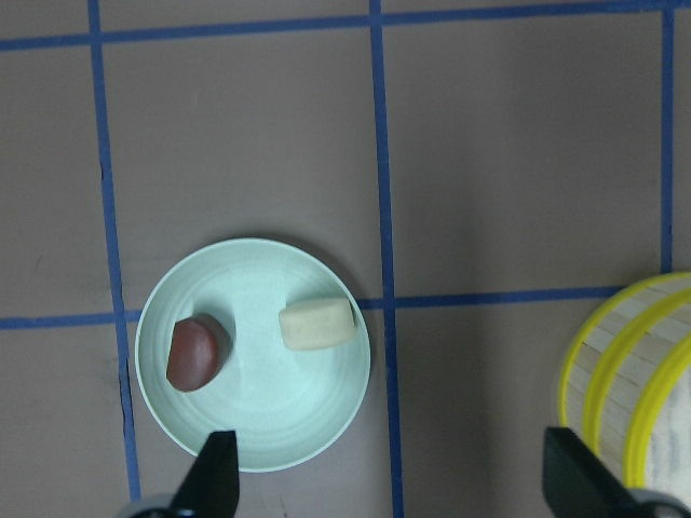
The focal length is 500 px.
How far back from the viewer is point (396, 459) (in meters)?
0.457

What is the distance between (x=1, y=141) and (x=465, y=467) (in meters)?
0.509

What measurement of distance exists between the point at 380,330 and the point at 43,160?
335 mm

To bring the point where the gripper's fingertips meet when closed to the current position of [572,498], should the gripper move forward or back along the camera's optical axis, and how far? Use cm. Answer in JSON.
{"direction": "back", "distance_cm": 3.3}

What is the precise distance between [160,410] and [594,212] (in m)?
0.415

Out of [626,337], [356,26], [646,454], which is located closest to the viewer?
[646,454]

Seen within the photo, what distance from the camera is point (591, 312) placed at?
441 mm

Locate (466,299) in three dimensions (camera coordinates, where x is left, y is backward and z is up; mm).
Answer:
(-103, -443, -37)

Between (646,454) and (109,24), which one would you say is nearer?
(646,454)

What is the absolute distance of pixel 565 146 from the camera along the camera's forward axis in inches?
16.91

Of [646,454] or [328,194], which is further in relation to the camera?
[328,194]

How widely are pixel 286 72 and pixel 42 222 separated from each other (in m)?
0.255

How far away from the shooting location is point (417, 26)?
42.4 centimetres

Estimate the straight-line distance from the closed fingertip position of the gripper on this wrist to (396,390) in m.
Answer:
0.299

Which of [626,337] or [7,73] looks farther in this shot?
[7,73]

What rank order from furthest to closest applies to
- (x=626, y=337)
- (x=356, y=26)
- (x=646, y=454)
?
1. (x=356, y=26)
2. (x=626, y=337)
3. (x=646, y=454)

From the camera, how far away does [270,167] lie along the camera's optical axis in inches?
17.20

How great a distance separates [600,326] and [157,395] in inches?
15.18

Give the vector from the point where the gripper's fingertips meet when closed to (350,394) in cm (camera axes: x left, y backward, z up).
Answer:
(1.2, -27.9, -6.1)

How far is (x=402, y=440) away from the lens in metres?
0.455

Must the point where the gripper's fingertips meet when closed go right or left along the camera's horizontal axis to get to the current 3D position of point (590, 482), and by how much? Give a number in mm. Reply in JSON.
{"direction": "right", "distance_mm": 45}

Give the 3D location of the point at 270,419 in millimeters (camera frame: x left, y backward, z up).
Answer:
(72, -450, -145)

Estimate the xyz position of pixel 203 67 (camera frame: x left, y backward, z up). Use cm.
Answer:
(12.7, -43.1, 16.5)

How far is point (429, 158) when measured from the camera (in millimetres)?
433

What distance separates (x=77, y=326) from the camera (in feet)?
1.489

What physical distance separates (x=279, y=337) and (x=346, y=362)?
0.064m

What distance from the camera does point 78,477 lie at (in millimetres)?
466
